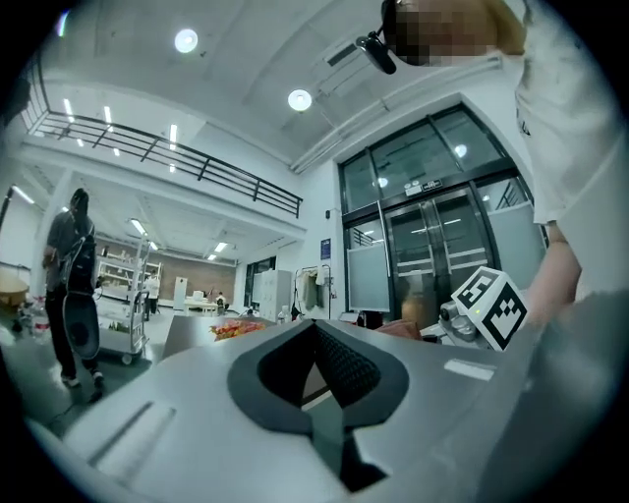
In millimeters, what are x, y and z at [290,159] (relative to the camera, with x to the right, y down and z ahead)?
(-750, -2847, 4273)

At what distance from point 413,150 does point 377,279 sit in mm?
2878

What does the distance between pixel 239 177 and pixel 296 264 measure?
8.412ft

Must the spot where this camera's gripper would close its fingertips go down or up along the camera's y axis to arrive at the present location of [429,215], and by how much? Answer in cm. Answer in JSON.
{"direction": "up", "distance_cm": 62.0}

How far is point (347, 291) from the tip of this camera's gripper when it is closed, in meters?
3.087

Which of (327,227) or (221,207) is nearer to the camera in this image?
(221,207)

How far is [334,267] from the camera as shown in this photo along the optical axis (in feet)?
9.797

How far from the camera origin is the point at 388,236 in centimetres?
260.5

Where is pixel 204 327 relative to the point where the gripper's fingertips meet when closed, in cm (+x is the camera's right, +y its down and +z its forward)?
(-72.6, 46.6, 66.9)

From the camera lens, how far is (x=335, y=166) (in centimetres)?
383.9

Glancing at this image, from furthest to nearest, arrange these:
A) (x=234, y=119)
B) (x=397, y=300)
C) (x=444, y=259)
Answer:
(x=234, y=119), (x=397, y=300), (x=444, y=259)

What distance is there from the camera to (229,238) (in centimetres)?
442.4

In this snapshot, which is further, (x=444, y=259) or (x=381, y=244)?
(x=381, y=244)

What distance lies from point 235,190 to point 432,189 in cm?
383.5

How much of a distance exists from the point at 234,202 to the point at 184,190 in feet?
3.204

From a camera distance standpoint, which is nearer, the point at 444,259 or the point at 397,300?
the point at 444,259

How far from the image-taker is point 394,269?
241.8cm

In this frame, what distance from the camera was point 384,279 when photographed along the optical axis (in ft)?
8.296

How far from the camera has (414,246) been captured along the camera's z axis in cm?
224.9

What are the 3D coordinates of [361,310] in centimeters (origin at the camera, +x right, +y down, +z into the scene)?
(92.6, 122.2, 271.6)

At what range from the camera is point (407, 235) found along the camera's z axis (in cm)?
237.0

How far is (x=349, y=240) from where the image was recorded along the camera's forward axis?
3320mm

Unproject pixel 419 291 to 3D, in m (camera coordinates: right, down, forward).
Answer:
(1.691, 0.684, 2.049)

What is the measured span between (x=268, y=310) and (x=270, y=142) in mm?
4764

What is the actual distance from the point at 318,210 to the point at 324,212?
24.1cm

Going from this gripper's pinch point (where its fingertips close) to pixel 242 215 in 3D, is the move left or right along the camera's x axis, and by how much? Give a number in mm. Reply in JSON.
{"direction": "left", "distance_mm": 1467}

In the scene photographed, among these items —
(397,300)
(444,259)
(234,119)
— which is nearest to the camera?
(444,259)
